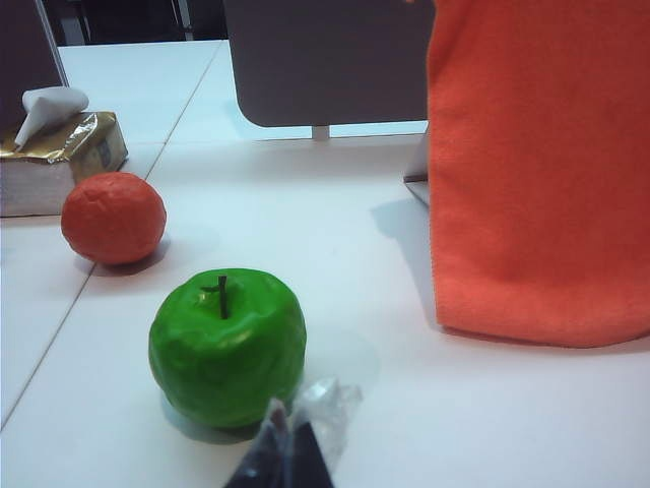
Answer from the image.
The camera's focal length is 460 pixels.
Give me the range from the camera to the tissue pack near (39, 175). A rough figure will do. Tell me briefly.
Estimated at 422 mm.
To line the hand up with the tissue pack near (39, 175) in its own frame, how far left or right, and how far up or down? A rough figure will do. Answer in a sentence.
The gripper should go 262 mm left and 69 mm down.
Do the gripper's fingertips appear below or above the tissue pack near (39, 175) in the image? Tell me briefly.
The gripper's fingertips appear below the tissue pack near (39, 175) in the image.
